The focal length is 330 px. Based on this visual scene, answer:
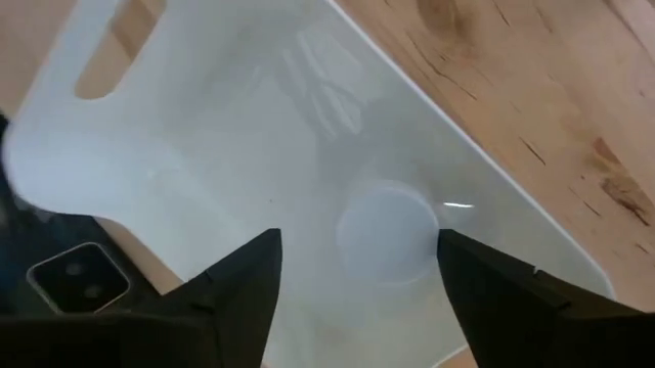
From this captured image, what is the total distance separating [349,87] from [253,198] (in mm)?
85

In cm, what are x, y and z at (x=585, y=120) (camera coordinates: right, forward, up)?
(12.0, 15.6, 3.1)

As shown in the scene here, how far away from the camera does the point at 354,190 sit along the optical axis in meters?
0.18

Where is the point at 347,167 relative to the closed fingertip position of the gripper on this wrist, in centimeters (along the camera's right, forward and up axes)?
(-0.2, 7.4, 2.9)

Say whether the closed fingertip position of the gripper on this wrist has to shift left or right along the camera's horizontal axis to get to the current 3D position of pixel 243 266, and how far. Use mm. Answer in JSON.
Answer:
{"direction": "left", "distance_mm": 31}

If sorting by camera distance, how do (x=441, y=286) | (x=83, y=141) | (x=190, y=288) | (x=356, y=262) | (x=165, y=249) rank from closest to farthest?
(x=190, y=288) < (x=356, y=262) < (x=83, y=141) < (x=165, y=249) < (x=441, y=286)

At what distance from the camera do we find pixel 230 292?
6.6 centimetres

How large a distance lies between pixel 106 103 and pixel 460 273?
0.525ft

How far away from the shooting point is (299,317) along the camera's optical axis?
0.686 ft

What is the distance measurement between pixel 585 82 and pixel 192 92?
0.20 m

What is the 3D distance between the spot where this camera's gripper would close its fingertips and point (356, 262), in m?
0.01

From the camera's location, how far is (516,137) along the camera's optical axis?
0.16 metres

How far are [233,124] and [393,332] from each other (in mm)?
157

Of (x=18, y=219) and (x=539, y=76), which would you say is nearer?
(x=539, y=76)

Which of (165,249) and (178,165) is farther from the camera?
(178,165)

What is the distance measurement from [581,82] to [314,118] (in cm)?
12.9

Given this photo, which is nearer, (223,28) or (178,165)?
(223,28)

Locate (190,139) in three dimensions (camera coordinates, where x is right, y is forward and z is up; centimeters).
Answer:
(-8.5, 19.8, 2.7)

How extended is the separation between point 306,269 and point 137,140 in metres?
0.12

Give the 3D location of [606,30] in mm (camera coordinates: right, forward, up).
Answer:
(122, 147, 69)

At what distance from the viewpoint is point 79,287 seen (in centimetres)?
19.6

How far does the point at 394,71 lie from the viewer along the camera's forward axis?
0.17m

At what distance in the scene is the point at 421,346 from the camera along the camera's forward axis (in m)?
0.20

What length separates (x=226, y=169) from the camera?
0.647 ft

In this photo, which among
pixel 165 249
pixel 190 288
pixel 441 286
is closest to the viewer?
pixel 190 288

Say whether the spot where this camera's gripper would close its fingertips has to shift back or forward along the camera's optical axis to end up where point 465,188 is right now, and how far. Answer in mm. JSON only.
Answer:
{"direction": "forward", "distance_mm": 65}

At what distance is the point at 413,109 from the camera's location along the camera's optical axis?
171mm
